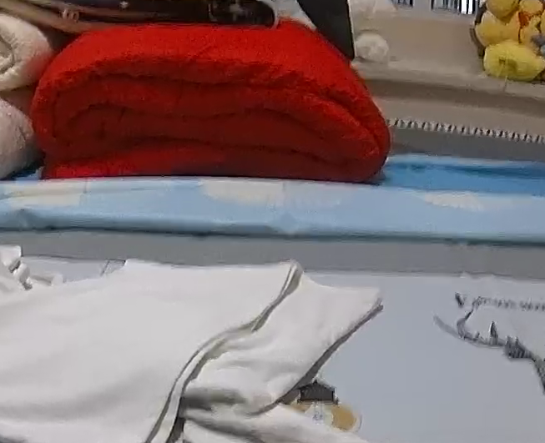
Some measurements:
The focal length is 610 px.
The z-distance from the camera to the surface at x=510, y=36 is 1.531 meters.
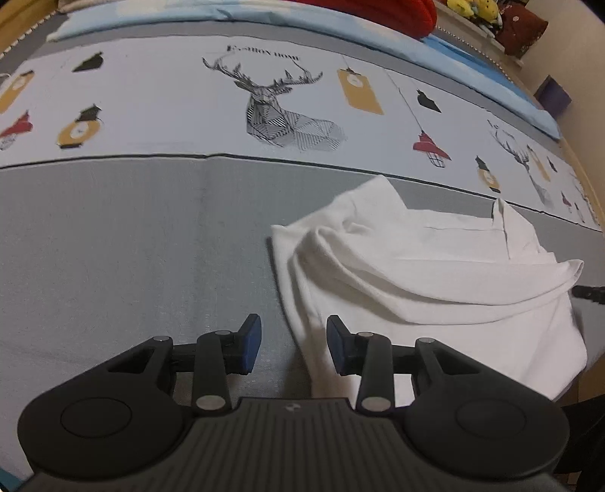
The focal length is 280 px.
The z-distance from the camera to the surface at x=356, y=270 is 0.201 meters.
